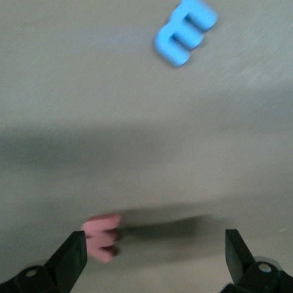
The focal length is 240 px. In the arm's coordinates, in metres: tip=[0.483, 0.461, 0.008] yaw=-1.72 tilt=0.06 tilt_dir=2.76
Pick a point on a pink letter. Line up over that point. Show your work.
Pink letter: at (102, 235)
Where the gripper would land: (157, 224)
Error right in the picture ≈ -0.039 m
Error up in the picture ≈ -0.004 m
Picture right, in the arm's axes = (cos(yaw), sin(yaw)) = (cos(-1.72), sin(-1.72)) = (-0.149, -0.989)
Picture up, in the arm's axes = (-sin(yaw), cos(yaw)) = (0.989, -0.149)
Move = error right · picture right + error up · picture up = -0.039 · (-0.149, -0.989) + (-0.004) · (0.989, -0.149) = (0.002, 0.039) m
New position = tip + move = (0.483, 0.461) + (0.002, 0.039) = (0.485, 0.500) m
Length of the move = √(0.002² + 0.039²) = 0.039 m
Already lined up (within 0.02 m)? 0.039 ≥ 0.02, so no
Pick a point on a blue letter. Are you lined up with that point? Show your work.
Blue letter: at (185, 32)
Where the gripper would land: (157, 224)
Error right in the picture ≈ 0.021 m
Error up in the picture ≈ 0.132 m
Picture right, in the arm's axes = (cos(yaw), sin(yaw)) = (cos(-1.72), sin(-1.72)) = (-0.149, -0.989)
Picture up, in the arm's axes = (-sin(yaw), cos(yaw)) = (0.989, -0.149)
Move = error right · picture right + error up · picture up = 0.021 · (-0.149, -0.989) + 0.132 · (0.989, -0.149) = (0.127, -0.040) m
New position = tip + move = (0.483, 0.461) + (0.127, -0.040) = (0.610, 0.421) m
Length of the move = √(0.127² + (-0.040)²) = 0.133 m
Lined up (within 0.02 m)? 0.133 ≥ 0.02, so no
